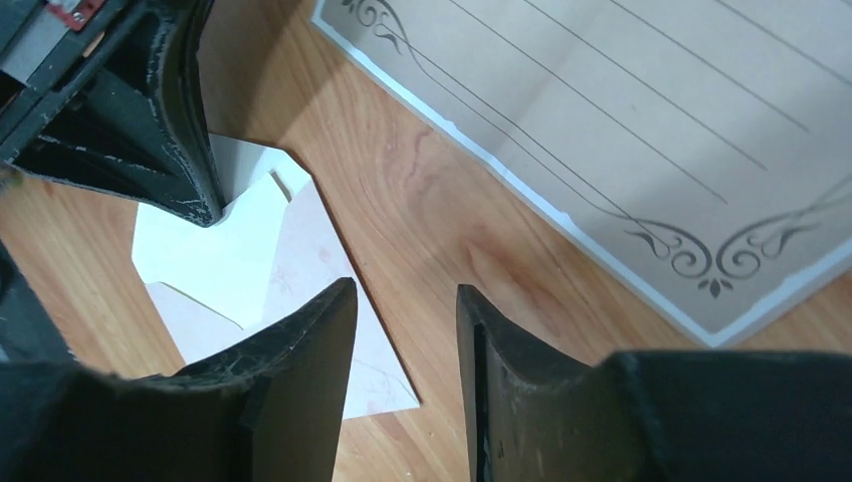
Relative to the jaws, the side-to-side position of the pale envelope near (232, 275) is 9.6cm left.
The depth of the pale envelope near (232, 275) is 23.2cm.
